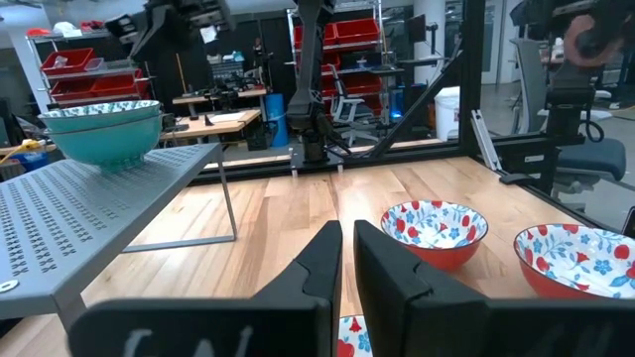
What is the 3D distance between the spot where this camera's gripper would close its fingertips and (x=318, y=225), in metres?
0.417

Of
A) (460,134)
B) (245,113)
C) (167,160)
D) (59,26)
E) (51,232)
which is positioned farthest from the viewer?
(59,26)

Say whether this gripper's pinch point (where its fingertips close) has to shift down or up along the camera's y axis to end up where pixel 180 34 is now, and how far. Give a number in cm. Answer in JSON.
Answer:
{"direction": "up", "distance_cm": 21.5}

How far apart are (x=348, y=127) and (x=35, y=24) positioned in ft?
15.718

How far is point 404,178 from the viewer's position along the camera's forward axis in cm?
66.5

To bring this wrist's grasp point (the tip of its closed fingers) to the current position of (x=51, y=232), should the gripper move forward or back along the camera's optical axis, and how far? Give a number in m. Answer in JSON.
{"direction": "forward", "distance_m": 0.116}

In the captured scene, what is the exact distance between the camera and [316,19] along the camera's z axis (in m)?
0.691

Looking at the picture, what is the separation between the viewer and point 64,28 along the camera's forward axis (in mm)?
4450

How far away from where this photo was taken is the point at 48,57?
477.5cm

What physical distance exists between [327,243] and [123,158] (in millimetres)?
357

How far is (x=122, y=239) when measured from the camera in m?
0.217

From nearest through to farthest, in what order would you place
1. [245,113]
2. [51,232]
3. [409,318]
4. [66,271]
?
[409,318] < [66,271] < [51,232] < [245,113]

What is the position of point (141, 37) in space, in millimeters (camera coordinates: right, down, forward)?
(-224, -182, 400)

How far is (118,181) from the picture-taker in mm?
326

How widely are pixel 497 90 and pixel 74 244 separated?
5008 mm

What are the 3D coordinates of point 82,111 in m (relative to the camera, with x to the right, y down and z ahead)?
(-0.288, -0.085, 0.386)

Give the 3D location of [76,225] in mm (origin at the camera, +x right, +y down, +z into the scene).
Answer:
(-178, 32, 233)

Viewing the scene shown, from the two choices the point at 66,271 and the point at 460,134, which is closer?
the point at 66,271

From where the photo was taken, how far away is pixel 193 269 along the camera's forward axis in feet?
1.446

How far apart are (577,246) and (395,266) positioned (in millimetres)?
374

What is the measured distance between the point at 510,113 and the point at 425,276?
439.8 cm

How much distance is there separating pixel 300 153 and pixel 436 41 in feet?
12.683

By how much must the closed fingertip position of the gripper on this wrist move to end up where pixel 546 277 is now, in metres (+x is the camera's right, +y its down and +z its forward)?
(0.185, 0.063, 0.164)

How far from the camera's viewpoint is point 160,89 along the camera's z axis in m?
4.743

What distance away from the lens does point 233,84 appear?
4.654 m

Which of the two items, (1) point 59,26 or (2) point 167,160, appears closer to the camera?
(2) point 167,160

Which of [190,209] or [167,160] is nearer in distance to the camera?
[167,160]
